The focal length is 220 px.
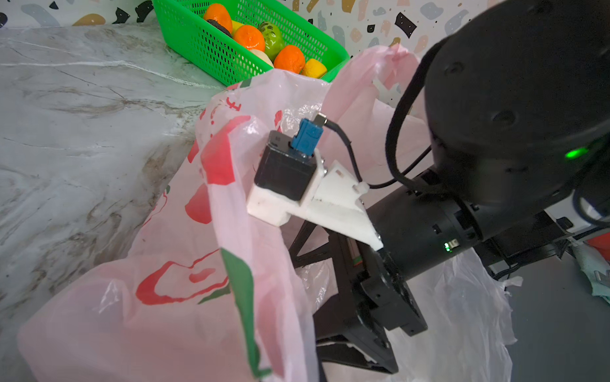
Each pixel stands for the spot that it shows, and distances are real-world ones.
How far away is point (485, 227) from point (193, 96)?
428mm

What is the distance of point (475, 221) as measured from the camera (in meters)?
0.126

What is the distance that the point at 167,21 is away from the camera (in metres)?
0.387

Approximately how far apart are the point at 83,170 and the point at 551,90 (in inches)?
14.58

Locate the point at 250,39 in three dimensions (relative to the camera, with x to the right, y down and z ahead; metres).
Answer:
(-0.103, -0.263, 0.421)

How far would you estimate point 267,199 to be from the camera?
113 millimetres

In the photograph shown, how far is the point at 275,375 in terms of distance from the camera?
0.198ft

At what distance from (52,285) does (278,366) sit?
246mm

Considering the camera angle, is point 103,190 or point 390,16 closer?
point 103,190

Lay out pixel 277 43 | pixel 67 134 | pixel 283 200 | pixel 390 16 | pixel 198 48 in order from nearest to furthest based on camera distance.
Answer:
pixel 283 200, pixel 67 134, pixel 198 48, pixel 277 43, pixel 390 16

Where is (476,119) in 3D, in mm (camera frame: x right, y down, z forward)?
(55, -21, 75)

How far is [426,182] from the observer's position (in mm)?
146

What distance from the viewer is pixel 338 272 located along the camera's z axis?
0.134 metres

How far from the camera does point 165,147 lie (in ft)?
1.002

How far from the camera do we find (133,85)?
0.346m

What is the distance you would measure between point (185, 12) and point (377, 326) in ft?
1.507

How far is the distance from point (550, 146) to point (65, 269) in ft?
1.062

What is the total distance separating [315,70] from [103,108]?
385mm

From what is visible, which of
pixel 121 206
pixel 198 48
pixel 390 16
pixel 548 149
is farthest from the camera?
pixel 390 16

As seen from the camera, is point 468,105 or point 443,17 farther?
point 443,17

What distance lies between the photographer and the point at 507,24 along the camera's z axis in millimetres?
78

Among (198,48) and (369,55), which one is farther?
(198,48)

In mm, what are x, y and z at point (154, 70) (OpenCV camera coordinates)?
(-261, -194, 383)
